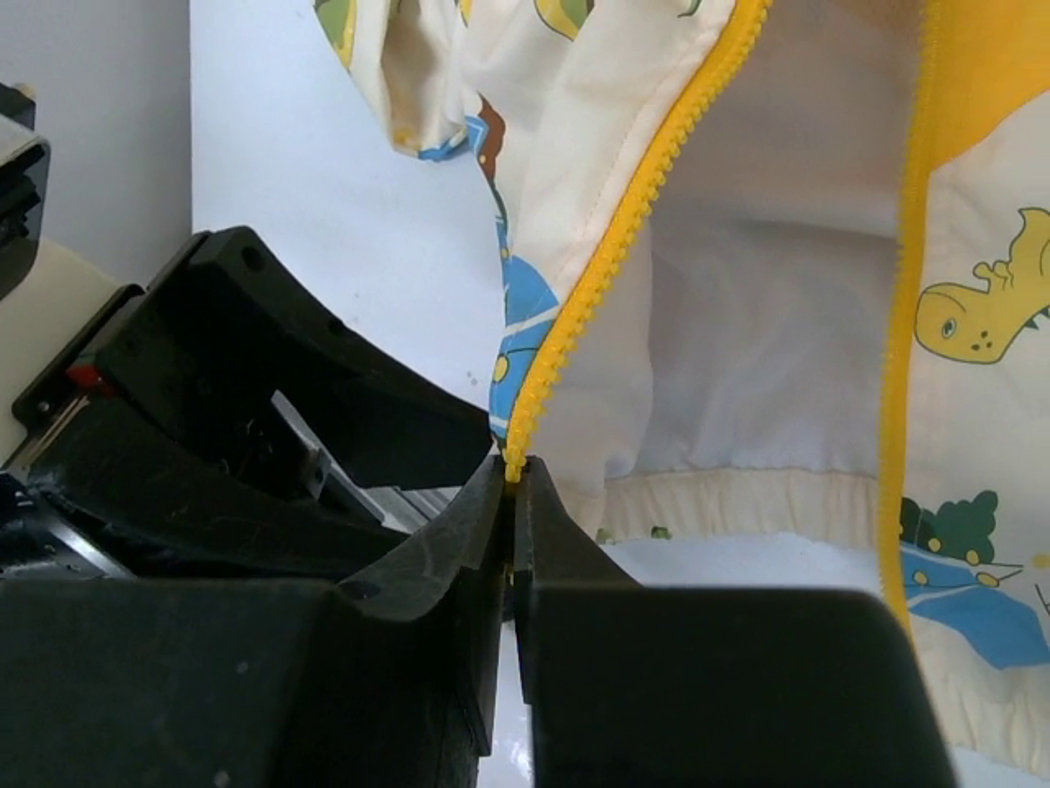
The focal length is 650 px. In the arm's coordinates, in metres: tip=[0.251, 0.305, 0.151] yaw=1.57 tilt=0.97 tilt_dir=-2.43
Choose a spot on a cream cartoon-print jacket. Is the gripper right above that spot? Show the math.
Cream cartoon-print jacket: at (771, 294)
Going straight down, the gripper lands at: (763, 393)
Offset right in the picture ≈ 0.001 m
Offset up in the picture ≈ 0.036 m
Picture right, in the arm's axes = (cos(yaw), sin(yaw)) = (cos(1.57), sin(1.57)) = (0.001, 1.000)
Picture up, in the arm's axes = (-sin(yaw), cos(yaw)) = (-1.000, 0.001)
Move = offset right · picture right + offset up · picture up = 0.001 · (0.001, 1.000) + 0.036 · (-1.000, 0.001) = (-0.036, 0.001) m
Target = tip + move = (0.251, 0.305) + (-0.036, 0.001) = (0.215, 0.306) m
Length of the move = √((-0.036)² + 0.001²) = 0.036 m
Lined up (within 0.02 m)? 0.036 ≥ 0.02, so no
